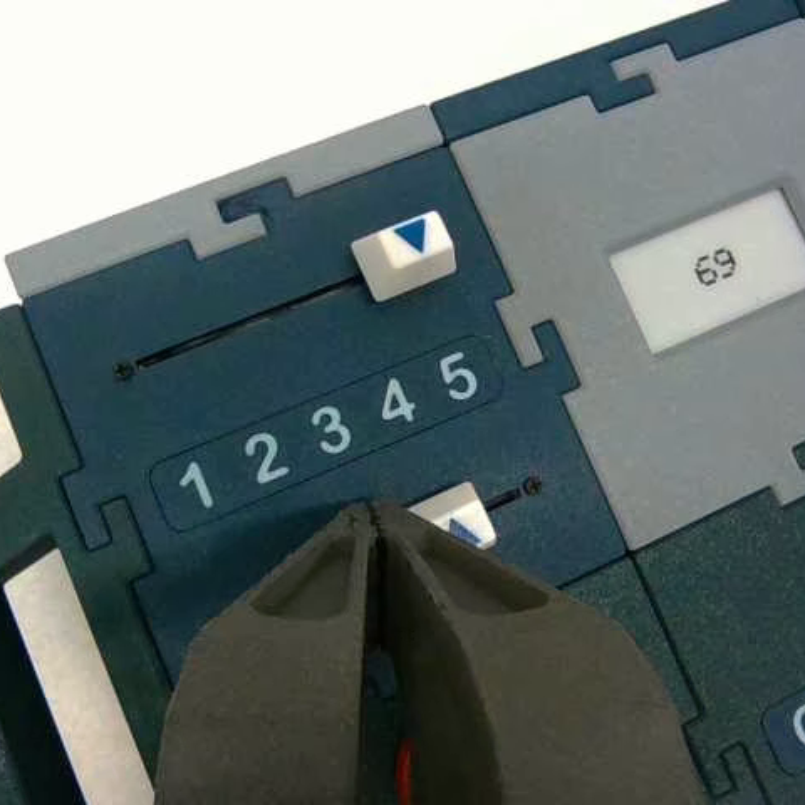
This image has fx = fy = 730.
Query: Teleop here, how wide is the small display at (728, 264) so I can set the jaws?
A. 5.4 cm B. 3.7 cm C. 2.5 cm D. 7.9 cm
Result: C
